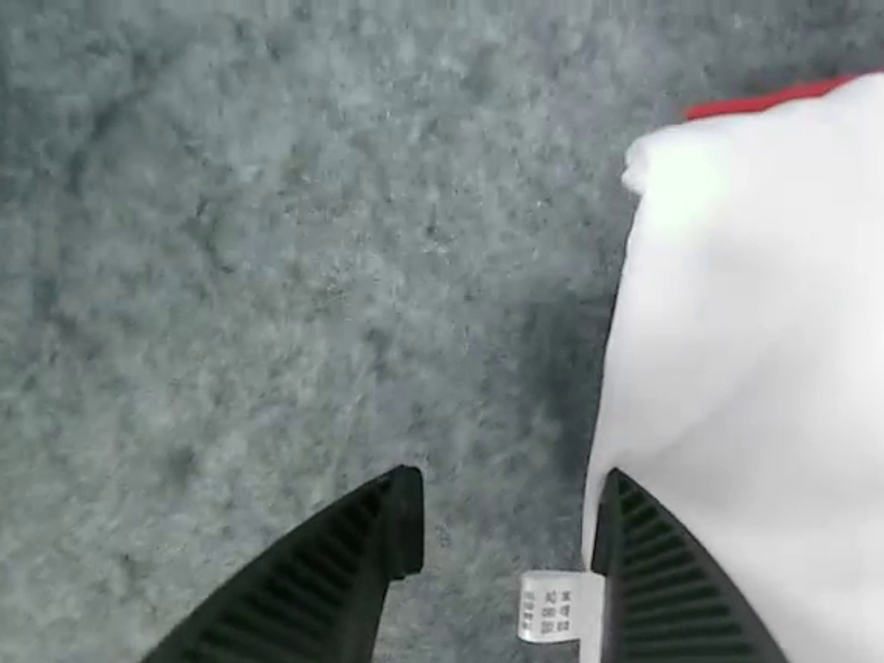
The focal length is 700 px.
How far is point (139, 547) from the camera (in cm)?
17.0
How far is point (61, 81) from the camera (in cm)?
15.8
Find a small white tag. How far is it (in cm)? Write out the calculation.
Location: (553, 595)
Endpoints: (553, 642), (557, 572)
Size in pixels = √((557 - 553)² + (642 - 572)²) = 70 px
Physical size ≈ 1.7 cm
Depth = focal length × physical size / size in pixels = 700 × 1.7 / 70 = 17.0 cm
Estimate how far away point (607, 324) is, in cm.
17.3
